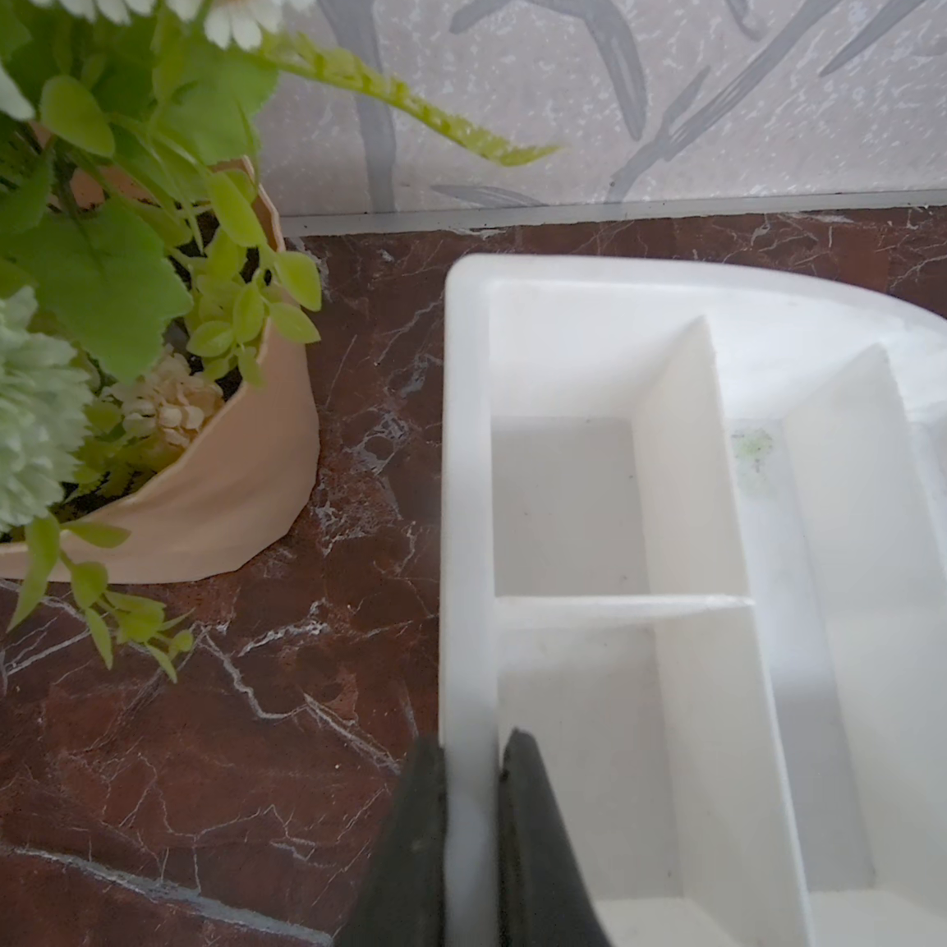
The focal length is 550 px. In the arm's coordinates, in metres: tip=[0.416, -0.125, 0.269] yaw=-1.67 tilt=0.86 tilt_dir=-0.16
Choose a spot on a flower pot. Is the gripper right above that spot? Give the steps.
Flower pot: pixel (221, 492)
Where the gripper would land: (477, 763)
Error right in the picture ~ -0.096 m
Error up in the picture ~ 0.082 m
Picture right, in the arm's axes = (cos(yaw), sin(yaw)) = (cos(-1.67), sin(-1.67)) = (-0.099, -0.995)
Picture up, in the arm's axes = (-sin(yaw), cos(yaw)) = (0.995, -0.099)
Move = error right * picture right + error up * picture up = -0.096 * (-0.099, -0.995) + 0.082 * (0.995, -0.099) = (0.091, 0.087) m
New position = tip + move = (0.416, -0.125) + (0.091, 0.087) = (0.507, -0.038) m
Distance to move = sqrt(0.091**2 + 0.087**2) = 0.126 m
Lined up (within 0.02 m)? 0.126 >= 0.02, so no
